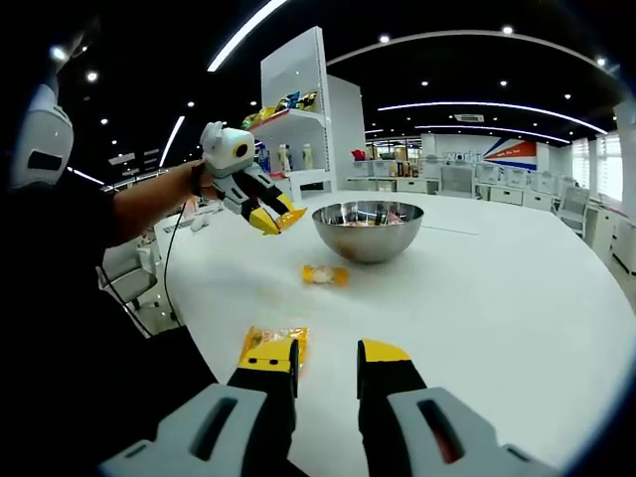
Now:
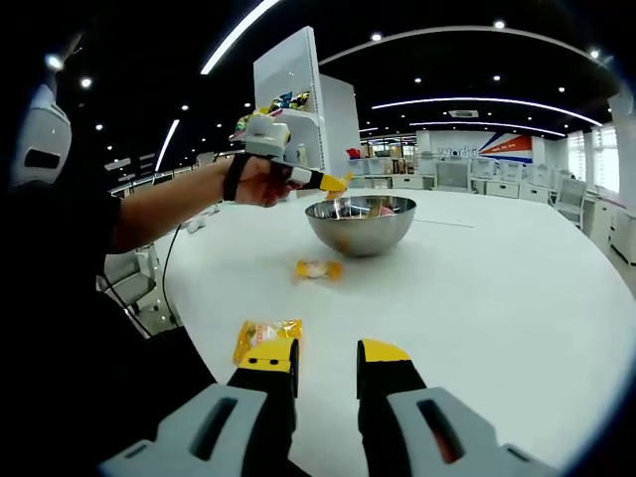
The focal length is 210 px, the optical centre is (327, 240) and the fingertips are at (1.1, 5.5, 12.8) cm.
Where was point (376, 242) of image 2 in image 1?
[382, 250]
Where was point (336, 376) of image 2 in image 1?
[338, 379]
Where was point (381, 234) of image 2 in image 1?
[387, 241]
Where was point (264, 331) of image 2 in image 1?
[271, 338]
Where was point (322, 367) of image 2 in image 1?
[327, 373]
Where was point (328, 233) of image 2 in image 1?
[335, 238]
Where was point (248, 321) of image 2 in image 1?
[254, 327]
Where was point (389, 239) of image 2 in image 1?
[395, 248]
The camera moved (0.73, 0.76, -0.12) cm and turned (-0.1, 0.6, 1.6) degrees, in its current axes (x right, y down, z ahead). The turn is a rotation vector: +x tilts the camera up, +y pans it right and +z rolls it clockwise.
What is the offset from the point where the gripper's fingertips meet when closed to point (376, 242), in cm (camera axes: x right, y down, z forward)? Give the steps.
In image 1: (382, 250)
Lens distortion: small
Without the rotation = (382, 250) rotated by (0.1, -0.6, -1.6) degrees = (380, 248)
Shift in y = 248 - 242 = 6 px, too small to triangulate
Depth by eye ≈ 31.0 cm
Right of the camera ≈ 7.4 cm
Down from the camera ≈ 0.4 cm
Offset = (right, down, depth) - fingertips = (7.4, 0.4, 31.0) - (1.1, 5.5, 12.8) = (6.3, -5.1, 18.2) cm
Would the fingertips close on that exact spot? no
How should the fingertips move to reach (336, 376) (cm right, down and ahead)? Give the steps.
In image 1: (338, 379)
Lens distortion: too large to triangulate
Depth by eye ≈ 15.3 cm
Right of the camera ≈ 0.8 cm
Down from the camera ≈ 11.7 cm
Offset = (right, down, depth) - fingertips = (0.8, 11.7, 15.3) - (1.1, 5.5, 12.8) = (-0.3, 6.2, 2.5) cm
Would the fingertips close on that exact spot? no
